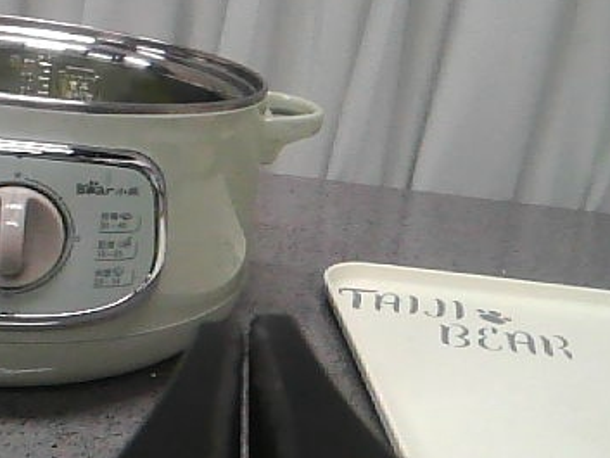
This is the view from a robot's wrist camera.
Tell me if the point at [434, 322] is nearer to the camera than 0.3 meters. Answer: No.
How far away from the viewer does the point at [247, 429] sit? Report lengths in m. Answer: 0.106
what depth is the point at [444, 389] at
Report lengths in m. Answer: 0.444
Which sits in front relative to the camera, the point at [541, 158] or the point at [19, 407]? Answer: point at [19, 407]
